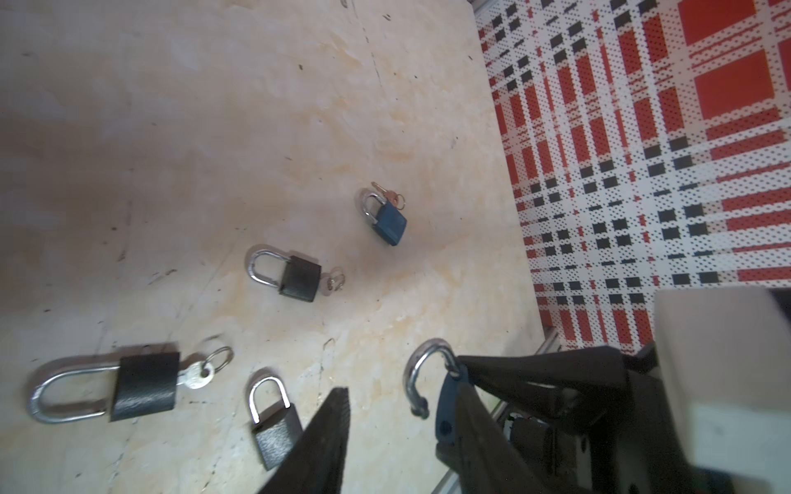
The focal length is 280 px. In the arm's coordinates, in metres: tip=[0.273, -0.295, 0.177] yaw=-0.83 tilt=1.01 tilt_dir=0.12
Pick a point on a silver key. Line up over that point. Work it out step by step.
Silver key: at (193, 379)
Spot straight below the gripper: (248, 368)
Gap right in the image ≈ -0.035 m
Gap up in the image ≈ -0.004 m
Image right, in the arm's axes = (cos(yaw), sin(yaw)) = (cos(-0.83), sin(-0.83)) = (0.675, -0.738)
Image up, in the arm's axes = (-sin(yaw), cos(yaw)) = (0.738, 0.675)
Move = gap right * image right + gap up * image up = -0.035 * (0.675, -0.738) + (-0.004) * (0.738, 0.675) = (-0.027, 0.023) m
Target = tip + move = (0.273, -0.295) + (-0.027, 0.023) = (0.246, -0.272) m
Length of the move = sqrt((-0.027)^2 + 0.023^2) = 0.035 m
Lined up to begin with (within 0.02 m)? 0.035 >= 0.02, so no
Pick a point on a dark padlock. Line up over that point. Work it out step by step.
Dark padlock: at (298, 285)
Spot straight below the gripper: (248, 368)
Gap right in the image ≈ 0.025 m
Gap up in the image ≈ 0.060 m
Image right, in the arm's axes = (cos(yaw), sin(yaw)) = (cos(-0.83), sin(-0.83)) = (0.675, -0.738)
Image up, in the arm's axes = (-sin(yaw), cos(yaw)) = (0.738, 0.675)
Move = gap right * image right + gap up * image up = 0.025 * (0.675, -0.738) + 0.060 * (0.738, 0.675) = (0.061, 0.022) m
Target = tip + move = (0.273, -0.295) + (0.061, 0.022) = (0.334, -0.273) m
Length of the move = sqrt(0.061^2 + 0.022^2) = 0.065 m
Lined up to begin with (within 0.02 m)? 0.065 >= 0.02, so no
